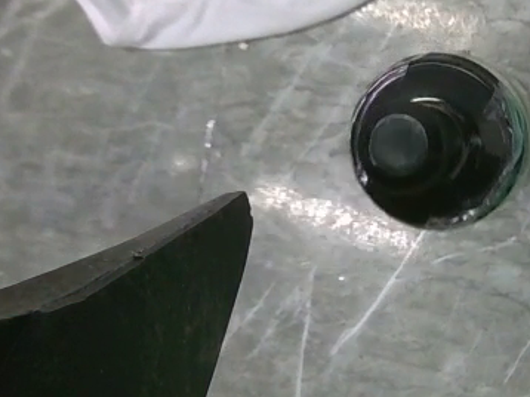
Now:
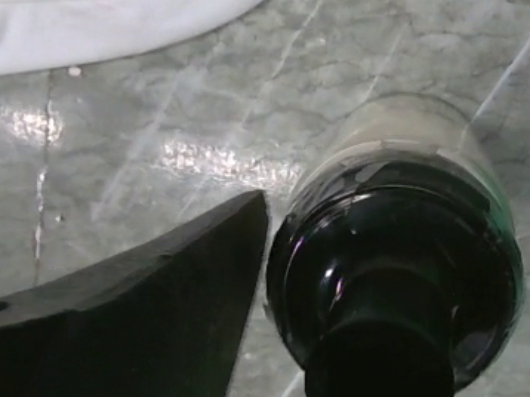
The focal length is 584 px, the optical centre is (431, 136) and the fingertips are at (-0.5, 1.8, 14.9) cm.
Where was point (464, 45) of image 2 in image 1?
[524, 29]
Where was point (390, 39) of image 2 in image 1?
[467, 24]
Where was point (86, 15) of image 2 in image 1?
[255, 3]
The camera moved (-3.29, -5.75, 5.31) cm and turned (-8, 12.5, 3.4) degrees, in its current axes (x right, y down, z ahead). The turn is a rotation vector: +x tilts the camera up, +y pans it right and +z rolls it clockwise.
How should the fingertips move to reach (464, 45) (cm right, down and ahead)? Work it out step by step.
In image 1: (524, 29)
Lens distortion: small
Corrected for the turn = (524, 29) rotated by (8, -12.5, -3.4) degrees = (388, -59)
Shift in y = -59 - 45 = -104 px
Pixels from centre = -59 - 136 = -195 px
Depth = (focal length * move down - pixels from centre * move ahead) / shift = (584 * (-5.75) - (-195) * 5.31) / (-104) = (-3358 - (-1035.45)) / (-104) = -2322.55 / (-104) = 22.3 cm
Right of the camera = (x - centre x) * depth / focal length = (464 - 431) * 22.3 / 584 = 1.3 cm
Down from the camera = (y - centre y) * depth / focal length = (45 - 136) * 22.3 / 584 = -3.5 cm
Offset = (right, down, depth) - fingertips = (1.3, -3.5, 22.3) - (-0.5, 1.8, 14.9) = (1.8, -5.3, 7.4) cm
If I closed now, would that point be between the fingertips? no
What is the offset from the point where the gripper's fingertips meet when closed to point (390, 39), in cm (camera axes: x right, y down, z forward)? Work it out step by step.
In image 1: (467, 24)
Lens distortion: small
Corrected for the turn = (467, 24) rotated by (8, -12.5, -3.4) degrees = (328, -64)
Shift in y = -64 - 39 = -103 px
Pixels from centre = -64 - 136 = -200 px
Depth = (focal length * move down - pixels from centre * move ahead) / shift = (584 * (-5.75) - (-200) * 5.31) / (-103) = (-3358 - (-1062)) / (-103) = -2296 / (-103) = 22.3 cm
Right of the camera = (x - centre x) * depth / focal length = (390 - 431) * 22.3 / 584 = -1.6 cm
Down from the camera = (y - centre y) * depth / focal length = (39 - 136) * 22.3 / 584 = -3.7 cm
Offset = (right, down, depth) - fingertips = (-1.6, -3.7, 22.3) - (-0.5, 1.8, 14.9) = (-1.1, -5.5, 7.4) cm
If I closed now, would that point be between the fingertips? no
